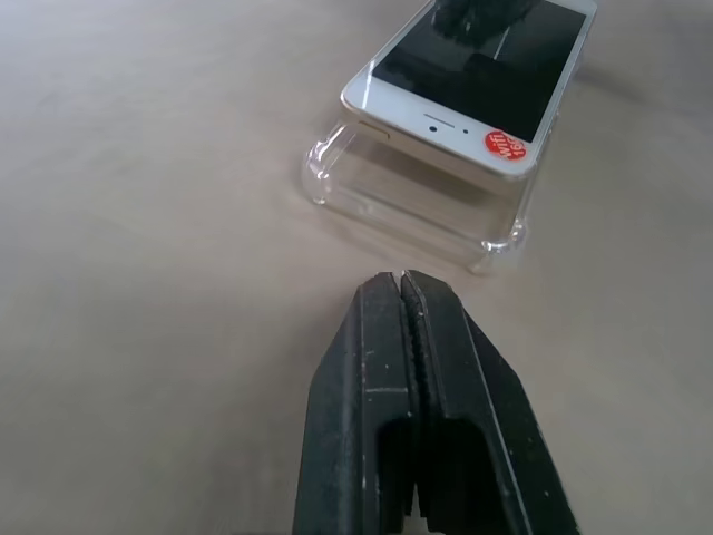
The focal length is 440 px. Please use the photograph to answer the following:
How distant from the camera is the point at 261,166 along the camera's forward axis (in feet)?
0.394

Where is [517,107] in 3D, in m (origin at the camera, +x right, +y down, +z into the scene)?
(0.044, -0.045, 0.121)

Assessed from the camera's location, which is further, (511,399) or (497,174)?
(497,174)

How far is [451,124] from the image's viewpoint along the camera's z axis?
4.41 inches

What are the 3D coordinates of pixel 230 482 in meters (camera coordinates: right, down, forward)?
(-0.022, 0.037, 0.075)

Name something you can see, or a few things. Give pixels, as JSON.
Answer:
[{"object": "white smartphone", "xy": [475, 96]}, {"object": "clear plastic phone case", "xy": [407, 206]}]

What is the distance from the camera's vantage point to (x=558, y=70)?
13.5 cm

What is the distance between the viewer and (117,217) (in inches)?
4.13

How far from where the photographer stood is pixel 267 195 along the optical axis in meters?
0.116

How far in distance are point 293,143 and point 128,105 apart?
0.049m

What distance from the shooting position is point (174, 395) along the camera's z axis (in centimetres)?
8.3

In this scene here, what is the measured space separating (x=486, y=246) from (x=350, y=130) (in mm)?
50

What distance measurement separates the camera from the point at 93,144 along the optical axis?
11.6 centimetres

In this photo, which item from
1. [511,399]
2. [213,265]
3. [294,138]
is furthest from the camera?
[294,138]

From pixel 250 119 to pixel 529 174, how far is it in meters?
0.080

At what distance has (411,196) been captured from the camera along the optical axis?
121 mm

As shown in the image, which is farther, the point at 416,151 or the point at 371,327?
the point at 416,151

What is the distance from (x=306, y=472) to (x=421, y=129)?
0.084 meters
